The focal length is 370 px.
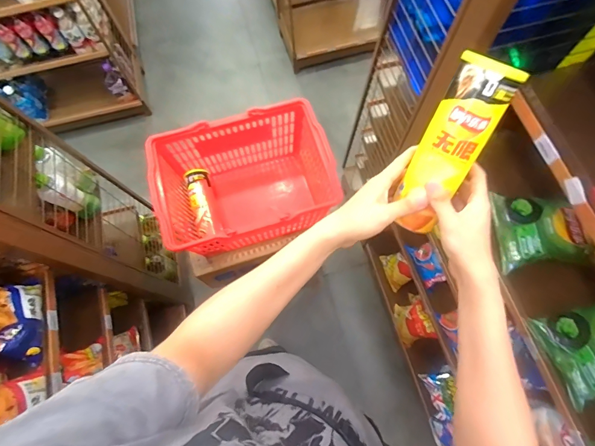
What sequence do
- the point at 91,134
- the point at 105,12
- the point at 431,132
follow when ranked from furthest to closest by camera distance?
1. the point at 91,134
2. the point at 105,12
3. the point at 431,132

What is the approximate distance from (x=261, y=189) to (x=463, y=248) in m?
0.792

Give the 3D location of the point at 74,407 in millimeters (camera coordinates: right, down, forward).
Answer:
(-174, 144, 294)

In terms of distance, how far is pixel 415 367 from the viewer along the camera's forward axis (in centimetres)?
148.6

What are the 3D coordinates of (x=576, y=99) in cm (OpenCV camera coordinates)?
(56.4, -25.0, 72.6)

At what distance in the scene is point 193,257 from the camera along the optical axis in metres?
1.040

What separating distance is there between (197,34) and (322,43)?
2.694ft

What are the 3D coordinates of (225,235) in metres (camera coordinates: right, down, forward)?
(-0.156, 0.027, 0.813)

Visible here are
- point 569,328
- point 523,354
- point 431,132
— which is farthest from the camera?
point 523,354

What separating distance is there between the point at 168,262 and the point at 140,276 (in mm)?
438

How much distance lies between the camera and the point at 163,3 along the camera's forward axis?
2235 mm

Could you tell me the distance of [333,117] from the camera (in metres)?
1.876

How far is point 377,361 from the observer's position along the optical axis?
1.595 m

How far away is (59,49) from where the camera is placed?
1574 mm

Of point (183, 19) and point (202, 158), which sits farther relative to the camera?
point (183, 19)

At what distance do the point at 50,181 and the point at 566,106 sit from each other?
110.0 cm

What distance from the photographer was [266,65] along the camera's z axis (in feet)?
7.437

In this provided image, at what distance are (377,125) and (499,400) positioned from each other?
91.0 cm

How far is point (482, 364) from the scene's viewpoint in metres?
0.400

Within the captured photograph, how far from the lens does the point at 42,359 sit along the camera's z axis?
0.759 metres

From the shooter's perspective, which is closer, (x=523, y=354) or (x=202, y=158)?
(x=523, y=354)

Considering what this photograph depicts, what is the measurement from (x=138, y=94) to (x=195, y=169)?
3.424ft
